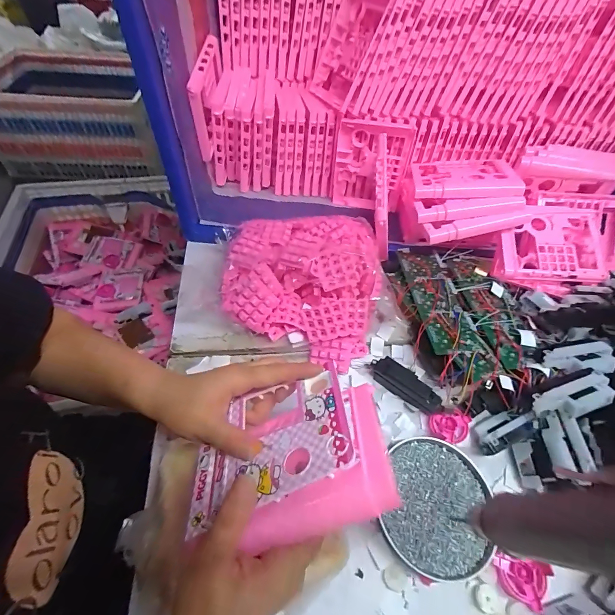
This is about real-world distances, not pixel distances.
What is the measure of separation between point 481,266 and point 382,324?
202 millimetres

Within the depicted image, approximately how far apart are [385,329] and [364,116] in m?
0.373

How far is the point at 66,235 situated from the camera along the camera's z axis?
112.3 cm

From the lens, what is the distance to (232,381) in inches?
11.61

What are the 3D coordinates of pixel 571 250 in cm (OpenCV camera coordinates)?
(42.9, -9.3, 52.4)

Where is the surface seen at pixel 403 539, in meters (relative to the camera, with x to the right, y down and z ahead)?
(0.102, 0.247, 0.343)

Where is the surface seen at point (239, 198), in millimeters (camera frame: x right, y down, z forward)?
(-142, -226, 671)

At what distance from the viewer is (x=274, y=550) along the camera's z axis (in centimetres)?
21.9

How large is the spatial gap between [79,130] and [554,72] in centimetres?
192.0

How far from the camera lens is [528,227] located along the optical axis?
0.535 meters

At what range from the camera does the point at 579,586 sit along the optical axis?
0.345 m

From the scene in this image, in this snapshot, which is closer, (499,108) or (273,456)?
(273,456)

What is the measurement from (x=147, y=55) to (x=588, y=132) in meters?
0.708

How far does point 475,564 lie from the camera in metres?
0.336

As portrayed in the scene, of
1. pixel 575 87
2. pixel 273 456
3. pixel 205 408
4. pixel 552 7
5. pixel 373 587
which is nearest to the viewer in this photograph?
pixel 273 456

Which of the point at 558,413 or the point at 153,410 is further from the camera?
the point at 558,413

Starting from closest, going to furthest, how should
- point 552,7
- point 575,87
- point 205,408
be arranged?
point 205,408, point 552,7, point 575,87

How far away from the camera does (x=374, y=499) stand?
0.205 metres

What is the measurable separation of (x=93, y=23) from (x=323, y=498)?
2925 millimetres

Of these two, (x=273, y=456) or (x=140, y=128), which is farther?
(x=140, y=128)

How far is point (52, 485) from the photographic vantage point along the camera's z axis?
0.836ft

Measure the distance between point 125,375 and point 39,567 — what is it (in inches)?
5.93

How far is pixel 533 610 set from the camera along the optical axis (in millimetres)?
323
